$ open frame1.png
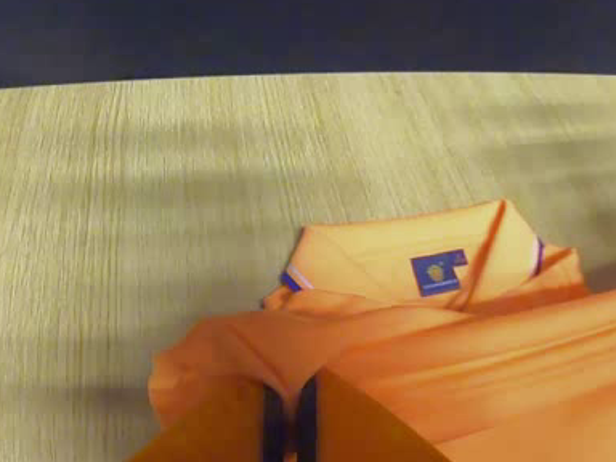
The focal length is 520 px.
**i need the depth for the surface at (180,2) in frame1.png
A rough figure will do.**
roughly 33cm

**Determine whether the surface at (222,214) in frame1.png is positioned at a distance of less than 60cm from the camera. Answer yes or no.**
yes

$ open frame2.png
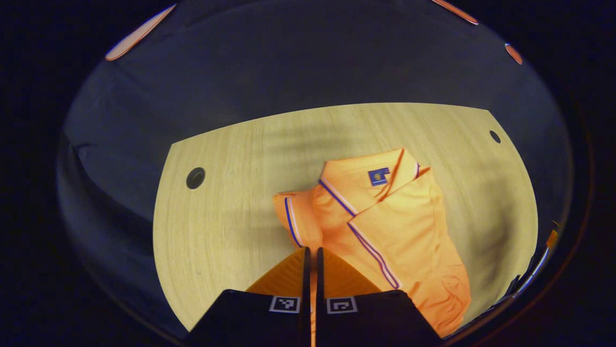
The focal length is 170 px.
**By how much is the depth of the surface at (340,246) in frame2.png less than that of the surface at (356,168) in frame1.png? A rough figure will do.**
16cm

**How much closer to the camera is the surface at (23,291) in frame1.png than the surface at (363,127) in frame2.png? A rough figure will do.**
5cm

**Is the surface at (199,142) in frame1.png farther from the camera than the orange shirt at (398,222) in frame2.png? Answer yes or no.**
yes

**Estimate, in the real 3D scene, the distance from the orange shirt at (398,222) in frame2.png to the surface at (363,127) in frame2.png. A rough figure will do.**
roughly 23cm

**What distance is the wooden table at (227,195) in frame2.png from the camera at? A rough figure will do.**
roughly 31cm

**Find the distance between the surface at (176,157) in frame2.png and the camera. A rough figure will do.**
roughly 39cm

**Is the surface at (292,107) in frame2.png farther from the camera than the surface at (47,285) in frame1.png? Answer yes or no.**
yes

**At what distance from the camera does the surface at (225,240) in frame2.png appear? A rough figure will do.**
roughly 27cm

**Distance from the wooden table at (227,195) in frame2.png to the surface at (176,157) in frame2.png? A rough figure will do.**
roughly 26cm

